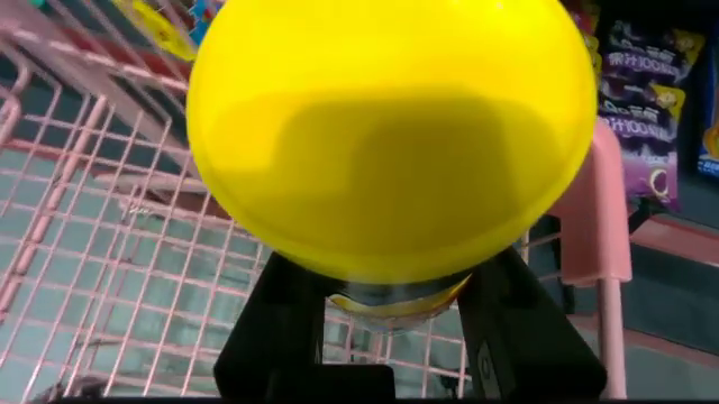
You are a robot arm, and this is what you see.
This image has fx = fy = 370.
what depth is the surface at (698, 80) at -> 447 millimetres
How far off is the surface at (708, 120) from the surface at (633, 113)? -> 78 millimetres
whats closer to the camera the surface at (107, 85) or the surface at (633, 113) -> the surface at (107, 85)
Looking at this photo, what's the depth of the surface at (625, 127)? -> 419 millimetres
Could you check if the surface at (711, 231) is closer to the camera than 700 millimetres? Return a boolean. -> true
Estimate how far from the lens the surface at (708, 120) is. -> 420 millimetres
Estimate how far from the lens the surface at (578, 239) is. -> 167 millimetres
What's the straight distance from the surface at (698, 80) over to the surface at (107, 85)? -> 647 millimetres
